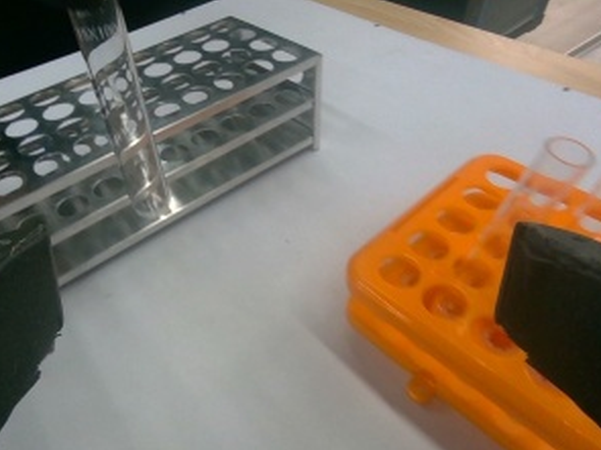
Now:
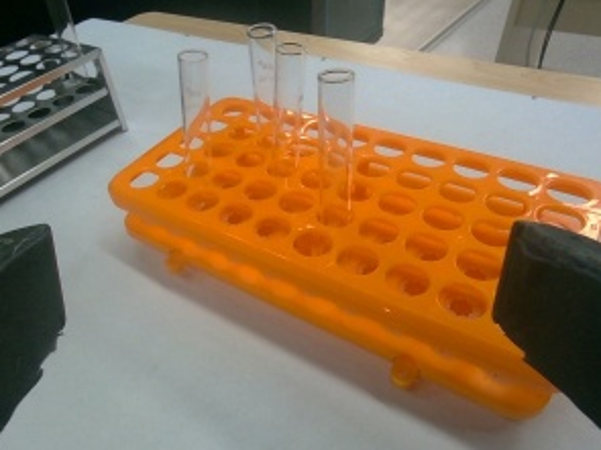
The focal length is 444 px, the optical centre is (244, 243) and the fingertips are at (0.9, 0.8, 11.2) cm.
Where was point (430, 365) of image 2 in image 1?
out of view
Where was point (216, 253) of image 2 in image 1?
[491, 403]
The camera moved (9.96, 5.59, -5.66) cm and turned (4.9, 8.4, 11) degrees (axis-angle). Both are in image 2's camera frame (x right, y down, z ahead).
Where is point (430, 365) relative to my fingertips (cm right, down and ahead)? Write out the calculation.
Match in image 1: out of view, so can't triangulate
Estimated depth ≈ 18.2 cm
Right of the camera = (x - centre x) * depth / focal length = (430 - 244) * 18.2 / 444 = 7.6 cm
Down from the camera = (y - centre y) * depth / focal length = (365 - 243) * 18.2 / 444 = 5.0 cm
Offset = (right, down, depth) - fingertips = (7.6, 5.0, 18.2) - (0.9, 0.8, 11.2) = (6.7, 4.2, 7.0) cm
Between the fingers? no
